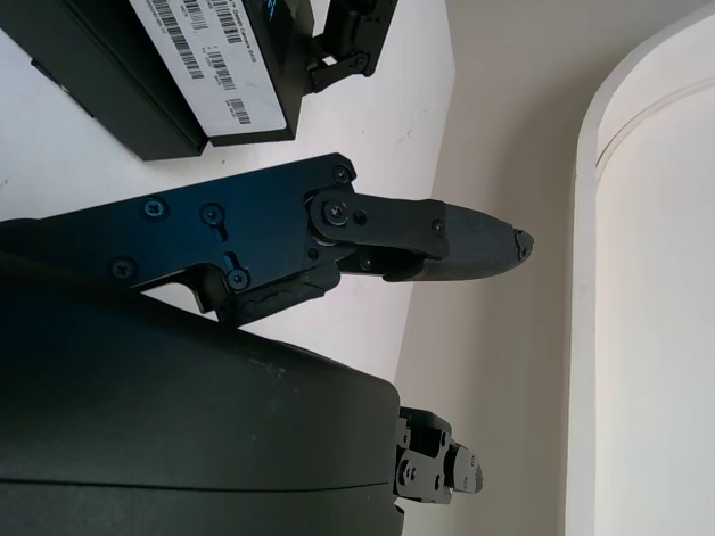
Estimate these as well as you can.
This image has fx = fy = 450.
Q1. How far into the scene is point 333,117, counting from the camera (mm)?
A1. 408

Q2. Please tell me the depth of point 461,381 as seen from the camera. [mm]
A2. 621

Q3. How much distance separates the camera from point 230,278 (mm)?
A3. 80

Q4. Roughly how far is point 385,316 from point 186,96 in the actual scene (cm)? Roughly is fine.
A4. 43

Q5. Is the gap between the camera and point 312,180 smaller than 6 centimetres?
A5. no

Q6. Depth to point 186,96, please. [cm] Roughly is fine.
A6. 18

